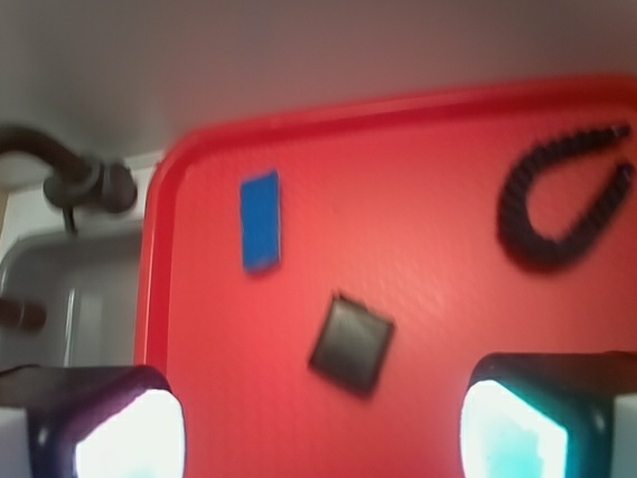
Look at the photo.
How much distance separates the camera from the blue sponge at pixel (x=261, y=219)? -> 27.9 centimeters.
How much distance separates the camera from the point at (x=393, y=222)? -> 26.7 centimeters.
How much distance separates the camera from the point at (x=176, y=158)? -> 29.9 centimeters.
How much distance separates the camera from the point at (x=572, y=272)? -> 24.2 centimeters.
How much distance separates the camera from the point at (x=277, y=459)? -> 23.1 centimeters.
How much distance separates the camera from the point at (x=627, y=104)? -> 26.4 centimeters.
